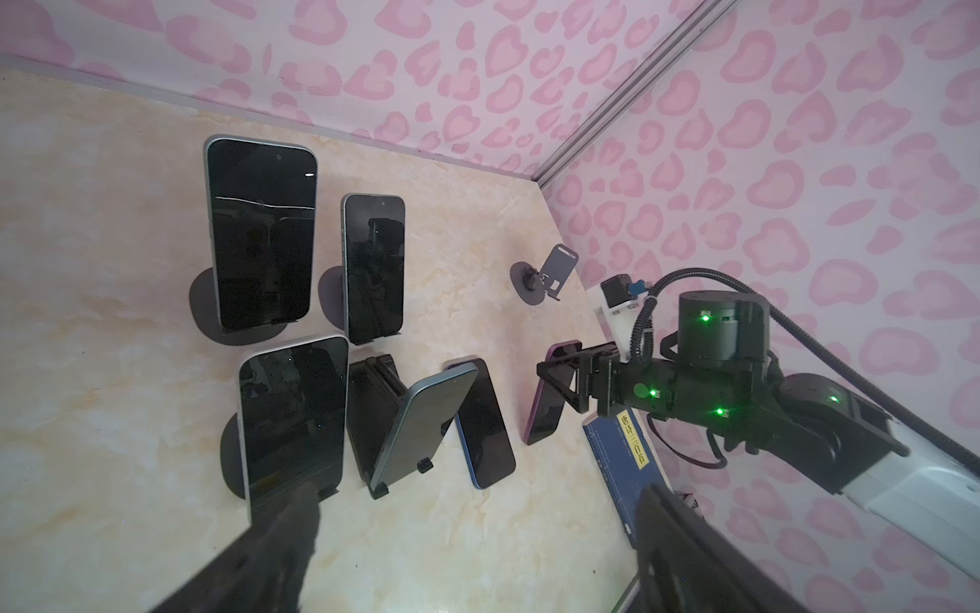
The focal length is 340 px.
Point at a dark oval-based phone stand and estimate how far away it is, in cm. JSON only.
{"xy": [332, 279], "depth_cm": 40.8}
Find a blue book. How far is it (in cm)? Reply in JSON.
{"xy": [628, 465], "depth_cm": 58.5}
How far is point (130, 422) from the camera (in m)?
0.264
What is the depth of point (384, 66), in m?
0.471
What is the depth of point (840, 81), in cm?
49.5
